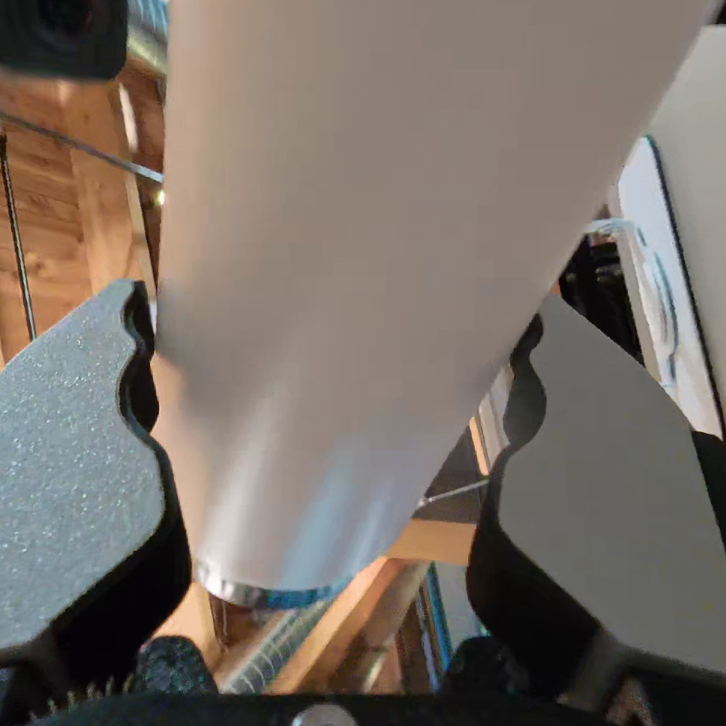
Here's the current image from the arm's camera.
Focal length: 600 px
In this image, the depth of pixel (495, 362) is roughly 10.5 centimeters.
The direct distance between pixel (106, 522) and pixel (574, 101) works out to 7.4 centimeters.
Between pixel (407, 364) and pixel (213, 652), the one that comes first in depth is pixel (407, 364).
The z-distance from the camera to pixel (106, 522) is 7.3 centimeters.
